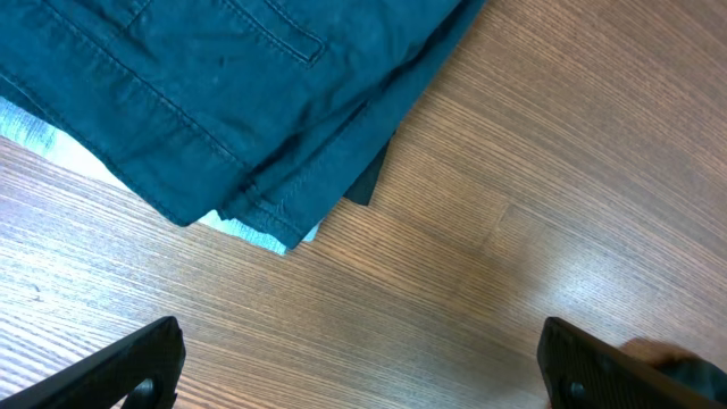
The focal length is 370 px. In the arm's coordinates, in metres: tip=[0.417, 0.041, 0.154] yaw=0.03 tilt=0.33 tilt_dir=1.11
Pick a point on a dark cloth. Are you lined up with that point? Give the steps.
Dark cloth: pixel (235, 100)
Where the gripper would land: (324, 215)
Error right in the picture: about -0.043 m
Error up in the picture: about 0.067 m
Picture right, in the arm's axes = (cos(yaw), sin(yaw)) = (cos(0.03), sin(0.03)) = (1.000, 0.030)
Picture up, in the arm's axes = (-sin(yaw), cos(yaw)) = (-0.030, 1.000)
Move = error right * picture right + error up * picture up = -0.043 * (1.000, 0.030) + 0.067 * (-0.030, 1.000) = (-0.045, 0.066) m
New position = tip + move = (0.417, 0.041) + (-0.045, 0.066) = (0.372, 0.107) m
Length of the move = sqrt((-0.045)^2 + 0.066^2) = 0.080 m
Lined up (within 0.02 m)? 0.080 >= 0.02, so no
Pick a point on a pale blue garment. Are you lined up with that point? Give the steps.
Pale blue garment: pixel (41, 138)
Where the gripper would land: (324, 215)
Error right in the picture: about -0.159 m
Error up in the picture: about 0.051 m
Picture right, in the arm's axes = (cos(yaw), sin(yaw)) = (cos(0.03), sin(0.03)) = (1.000, 0.030)
Picture up, in the arm's axes = (-sin(yaw), cos(yaw)) = (-0.030, 1.000)
Move = error right * picture right + error up * picture up = -0.159 * (1.000, 0.030) + 0.051 * (-0.030, 1.000) = (-0.161, 0.046) m
New position = tip + move = (0.417, 0.041) + (-0.161, 0.046) = (0.256, 0.087) m
Length of the move = sqrt((-0.161)^2 + 0.046^2) = 0.167 m
Lined up (within 0.02 m)? 0.167 >= 0.02, so no
